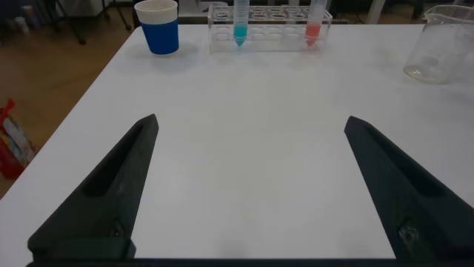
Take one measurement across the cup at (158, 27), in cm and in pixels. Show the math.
Physical span ≈ 6.3 cm
Endpoints: (142, 28), (177, 27)
Span in the image = √((177 − 142)² + (28 − 27)²) = 35 px
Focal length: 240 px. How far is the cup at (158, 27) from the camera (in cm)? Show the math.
Distance = focal length × physical span ÷ span in the image = 240 × 6.3 ÷ 35 = 43.2 cm
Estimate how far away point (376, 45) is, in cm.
53.0
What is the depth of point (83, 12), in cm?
266.4
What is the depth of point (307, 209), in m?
0.244
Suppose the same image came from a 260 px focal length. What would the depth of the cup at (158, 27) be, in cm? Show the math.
Distance = focal length × physical span ÷ span in the image = 260 × 6.3 ÷ 35 = 46.8 cm
